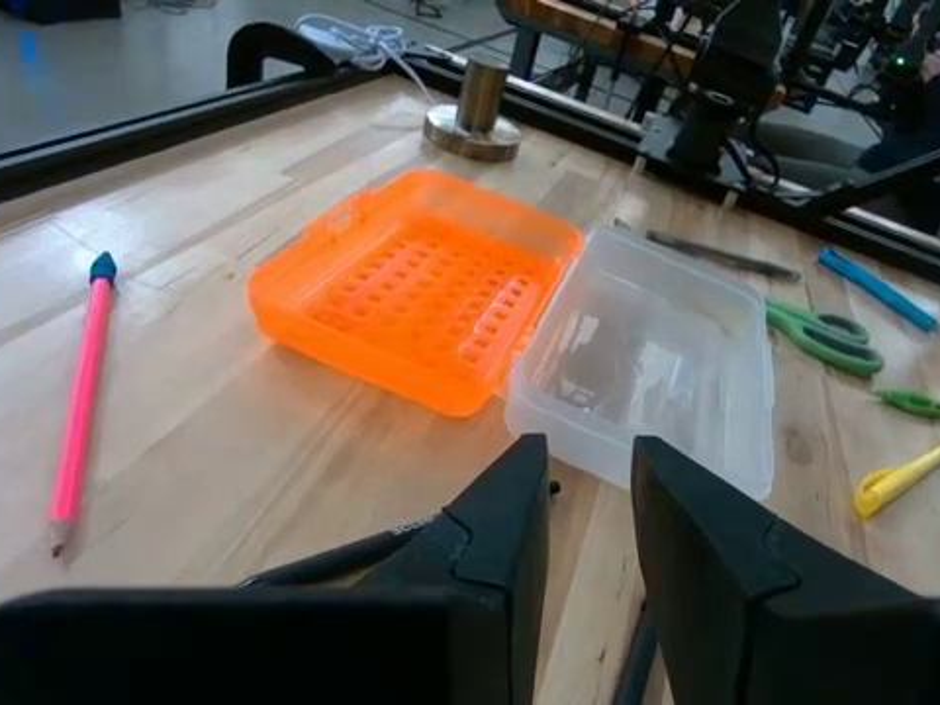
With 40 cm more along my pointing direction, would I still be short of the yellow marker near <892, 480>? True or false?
False
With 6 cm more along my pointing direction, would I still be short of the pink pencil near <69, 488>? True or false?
True
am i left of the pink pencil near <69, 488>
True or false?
False
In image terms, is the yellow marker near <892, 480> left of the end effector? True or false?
False
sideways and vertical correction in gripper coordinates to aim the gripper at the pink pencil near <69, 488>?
18.0 cm left; 6.5 cm down
